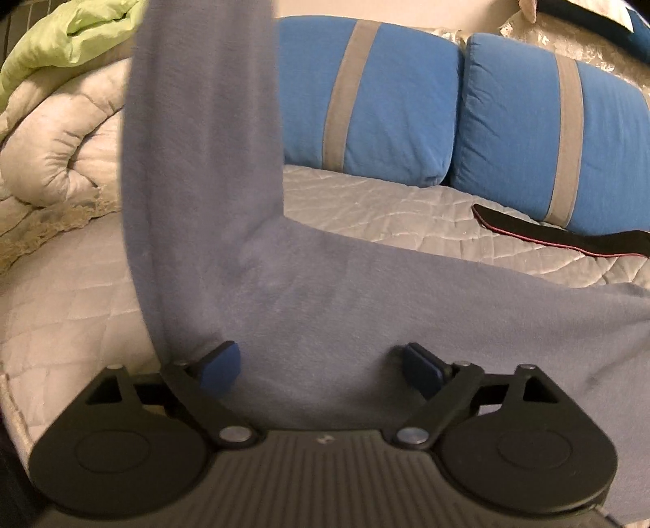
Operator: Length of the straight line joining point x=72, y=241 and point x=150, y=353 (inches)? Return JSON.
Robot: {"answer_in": 10.3}
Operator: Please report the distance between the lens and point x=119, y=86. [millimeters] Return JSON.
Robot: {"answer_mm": 388}
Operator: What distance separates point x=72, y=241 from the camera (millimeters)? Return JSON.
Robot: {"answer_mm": 276}
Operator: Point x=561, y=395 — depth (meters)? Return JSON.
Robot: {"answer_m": 0.060}
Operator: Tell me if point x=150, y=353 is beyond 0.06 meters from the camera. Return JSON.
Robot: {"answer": true}
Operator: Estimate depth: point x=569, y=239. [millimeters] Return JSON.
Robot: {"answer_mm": 316}
